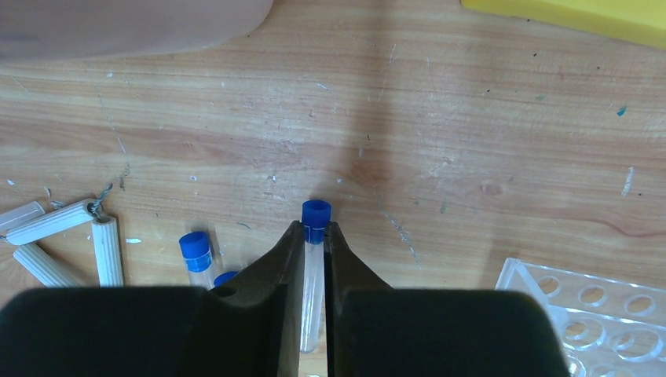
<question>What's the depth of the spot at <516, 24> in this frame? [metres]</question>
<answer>Roughly 0.119 m.</answer>
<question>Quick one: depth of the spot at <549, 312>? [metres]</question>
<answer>Roughly 0.153 m.</answer>
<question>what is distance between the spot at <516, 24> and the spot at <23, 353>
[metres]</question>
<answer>Roughly 0.148 m.</answer>
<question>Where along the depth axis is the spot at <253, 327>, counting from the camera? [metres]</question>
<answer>Roughly 0.048 m.</answer>
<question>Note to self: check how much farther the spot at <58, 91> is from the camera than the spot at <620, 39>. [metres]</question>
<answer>Roughly 0.037 m.</answer>
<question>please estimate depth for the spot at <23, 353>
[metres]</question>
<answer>Roughly 0.031 m.</answer>
